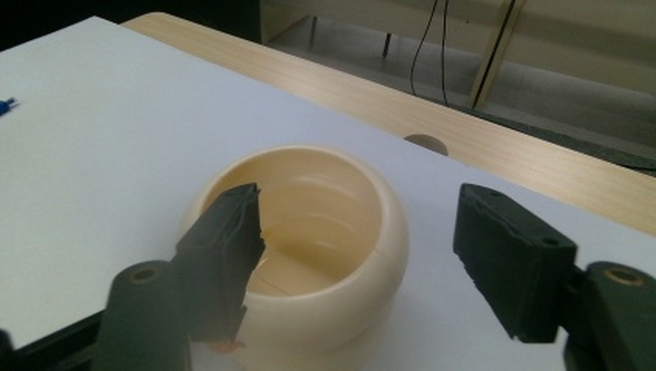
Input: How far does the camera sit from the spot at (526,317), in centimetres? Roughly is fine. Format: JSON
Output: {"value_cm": 7}
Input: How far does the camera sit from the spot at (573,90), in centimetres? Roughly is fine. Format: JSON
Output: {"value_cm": 153}
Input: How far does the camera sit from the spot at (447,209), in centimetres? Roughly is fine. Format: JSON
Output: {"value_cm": 27}
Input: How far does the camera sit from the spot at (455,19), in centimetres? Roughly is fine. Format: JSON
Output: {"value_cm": 127}
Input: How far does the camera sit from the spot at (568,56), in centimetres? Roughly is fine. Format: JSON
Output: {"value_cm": 116}
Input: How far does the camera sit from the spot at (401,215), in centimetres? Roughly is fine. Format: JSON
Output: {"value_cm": 15}
